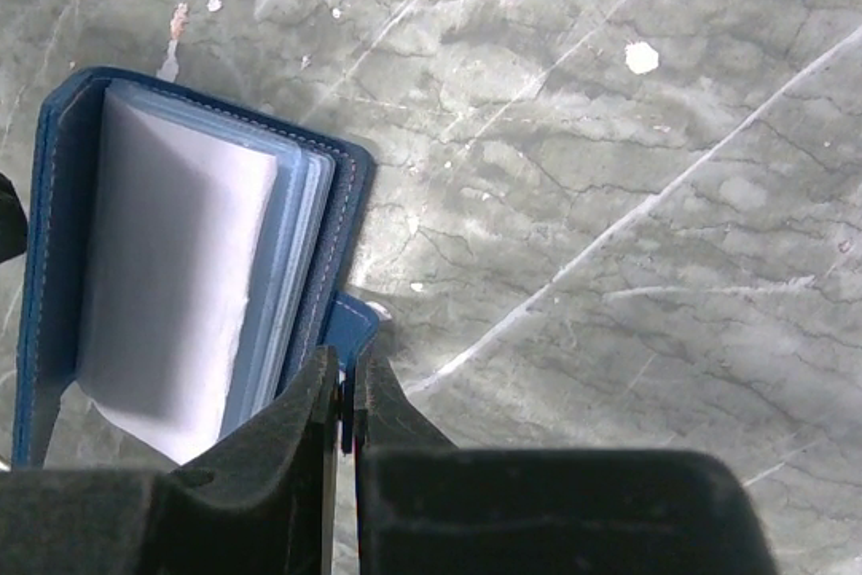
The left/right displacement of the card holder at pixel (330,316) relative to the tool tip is 1.1 centimeters left.
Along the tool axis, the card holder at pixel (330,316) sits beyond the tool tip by 2.8 centimeters.
